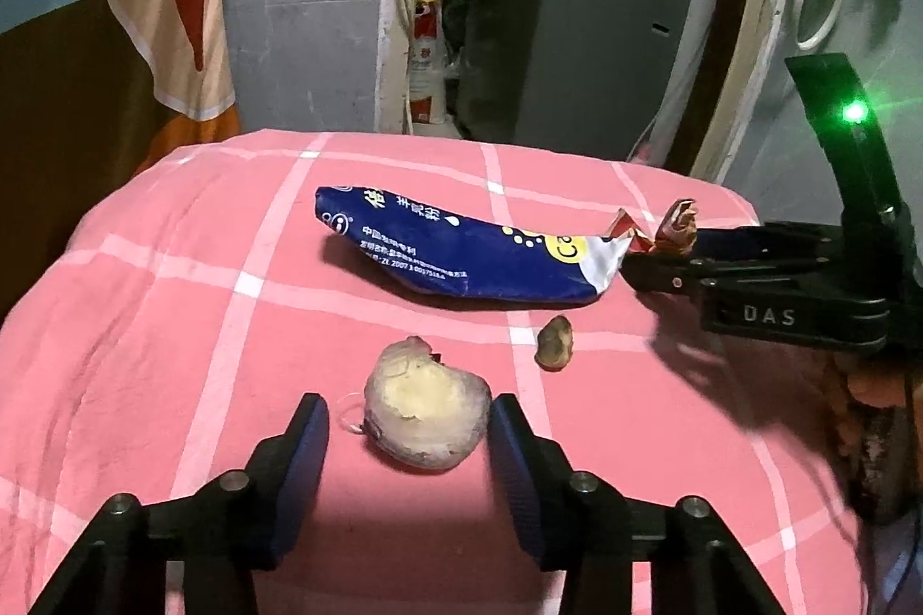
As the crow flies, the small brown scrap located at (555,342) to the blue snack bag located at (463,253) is 0.05 m.
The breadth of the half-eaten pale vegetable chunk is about 0.04 m.
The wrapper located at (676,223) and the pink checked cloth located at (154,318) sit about 0.22 m from each other.
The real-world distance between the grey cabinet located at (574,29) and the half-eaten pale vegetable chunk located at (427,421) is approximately 1.04 m.
